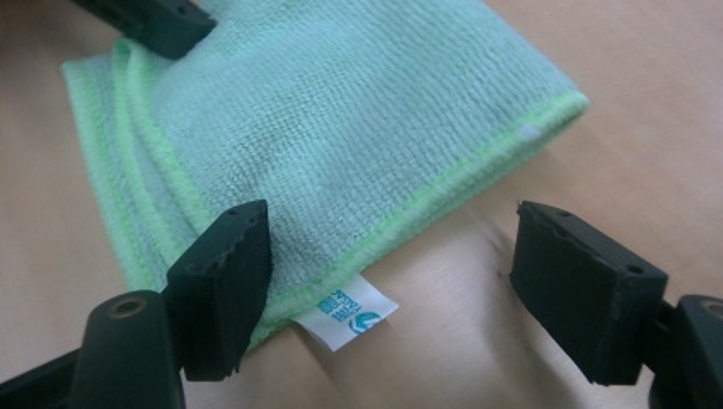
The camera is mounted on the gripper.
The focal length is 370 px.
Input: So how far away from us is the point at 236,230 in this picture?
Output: Approximately 7.4 centimetres.
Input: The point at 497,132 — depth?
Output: I'd say 8.6 centimetres.
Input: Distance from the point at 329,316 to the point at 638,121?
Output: 11.9 centimetres or so.
